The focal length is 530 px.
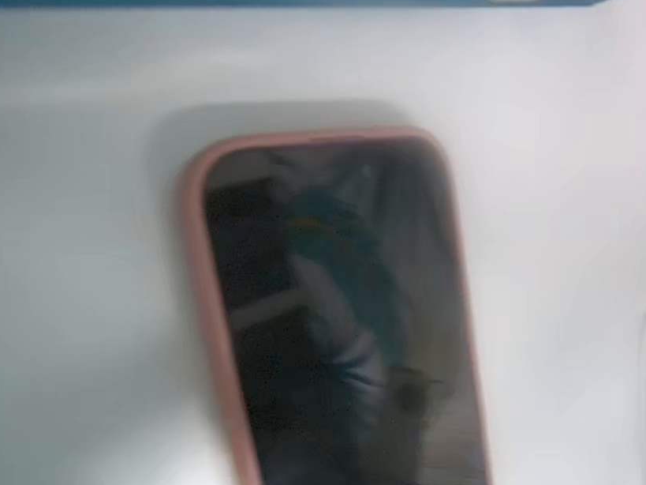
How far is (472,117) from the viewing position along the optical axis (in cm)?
16.8

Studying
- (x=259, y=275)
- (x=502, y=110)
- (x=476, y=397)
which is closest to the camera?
(x=259, y=275)

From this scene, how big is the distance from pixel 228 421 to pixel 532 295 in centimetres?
11.6

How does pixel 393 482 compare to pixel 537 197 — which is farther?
pixel 537 197

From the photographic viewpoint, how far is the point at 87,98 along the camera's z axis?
11.6 centimetres

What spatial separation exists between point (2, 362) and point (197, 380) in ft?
0.110

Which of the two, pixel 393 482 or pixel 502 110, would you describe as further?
pixel 502 110

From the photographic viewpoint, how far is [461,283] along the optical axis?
15.0 centimetres

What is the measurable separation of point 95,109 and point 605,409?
20.5cm

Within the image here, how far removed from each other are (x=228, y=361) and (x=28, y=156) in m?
0.050

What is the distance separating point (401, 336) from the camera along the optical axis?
0.454ft

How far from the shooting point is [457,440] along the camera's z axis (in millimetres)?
148

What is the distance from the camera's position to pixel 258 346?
119mm

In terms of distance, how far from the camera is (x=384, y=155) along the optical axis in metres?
0.136

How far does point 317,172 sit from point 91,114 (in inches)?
1.74

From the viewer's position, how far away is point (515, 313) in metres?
0.176

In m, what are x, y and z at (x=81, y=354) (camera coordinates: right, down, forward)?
(-0.045, 0.021, 0.112)

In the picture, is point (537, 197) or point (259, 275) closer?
point (259, 275)

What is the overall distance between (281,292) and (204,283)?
16 mm

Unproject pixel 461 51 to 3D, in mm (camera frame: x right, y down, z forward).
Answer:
(44, -55, 167)

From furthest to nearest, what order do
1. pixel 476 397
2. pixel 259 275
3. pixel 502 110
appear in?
1. pixel 502 110
2. pixel 476 397
3. pixel 259 275

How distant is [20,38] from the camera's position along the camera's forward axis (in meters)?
0.112

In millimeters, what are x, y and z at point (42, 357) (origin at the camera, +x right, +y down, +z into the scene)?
(-50, 21, 109)
